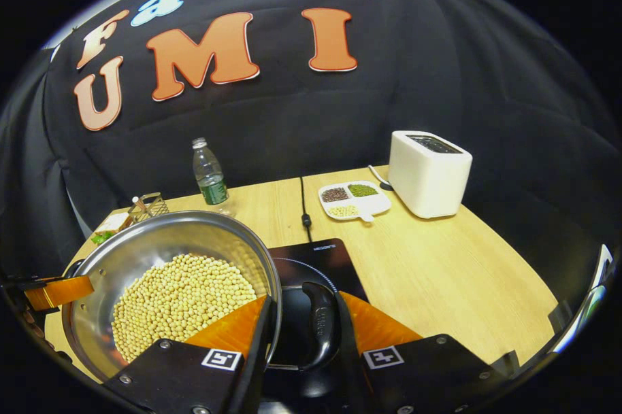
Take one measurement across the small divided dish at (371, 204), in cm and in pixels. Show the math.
Real size ≈ 15.9 cm
Opposite edges: (320, 201), (389, 201)
Size in the image = 389 − 320 = 69 px
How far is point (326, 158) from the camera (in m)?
0.71
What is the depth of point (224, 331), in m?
0.09
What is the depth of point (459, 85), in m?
0.56
